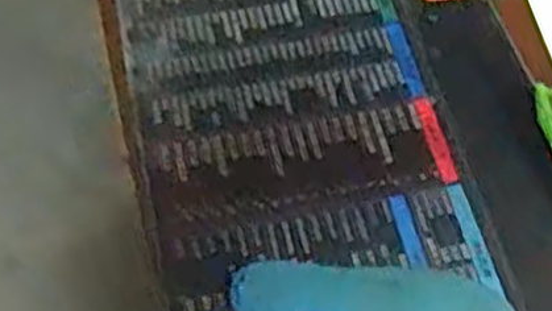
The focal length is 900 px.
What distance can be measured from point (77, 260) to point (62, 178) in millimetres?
477

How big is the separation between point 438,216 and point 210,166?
8.21 inches

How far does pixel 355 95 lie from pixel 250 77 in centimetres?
10.2

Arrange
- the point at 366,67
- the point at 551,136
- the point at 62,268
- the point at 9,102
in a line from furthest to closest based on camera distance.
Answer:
the point at 9,102
the point at 62,268
the point at 366,67
the point at 551,136

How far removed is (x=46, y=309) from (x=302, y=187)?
0.91 meters

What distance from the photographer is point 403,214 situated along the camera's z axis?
786 millimetres

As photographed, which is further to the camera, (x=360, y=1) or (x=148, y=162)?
(x=360, y=1)

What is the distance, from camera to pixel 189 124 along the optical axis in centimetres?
85.3

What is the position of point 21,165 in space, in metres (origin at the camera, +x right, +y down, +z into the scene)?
(-0.541, 0.024, 2.001)

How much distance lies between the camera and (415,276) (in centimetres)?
74.8

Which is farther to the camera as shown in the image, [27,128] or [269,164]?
[27,128]

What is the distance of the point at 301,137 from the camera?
84.2cm

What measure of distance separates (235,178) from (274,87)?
11.6 cm

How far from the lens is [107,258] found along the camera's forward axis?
155.2 centimetres

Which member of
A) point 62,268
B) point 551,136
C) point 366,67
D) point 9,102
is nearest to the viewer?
point 551,136

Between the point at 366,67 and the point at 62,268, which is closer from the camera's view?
the point at 366,67

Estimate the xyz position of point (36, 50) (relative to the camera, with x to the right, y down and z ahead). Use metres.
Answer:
(-0.497, -0.215, 1.969)

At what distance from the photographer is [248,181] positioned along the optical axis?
0.81 metres

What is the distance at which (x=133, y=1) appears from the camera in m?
0.96

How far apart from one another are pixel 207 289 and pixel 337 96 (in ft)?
0.77

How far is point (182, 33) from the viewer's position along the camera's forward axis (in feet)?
3.00

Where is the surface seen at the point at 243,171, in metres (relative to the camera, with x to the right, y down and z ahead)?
(-0.029, 0.015, 0.808)

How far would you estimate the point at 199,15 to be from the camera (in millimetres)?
929
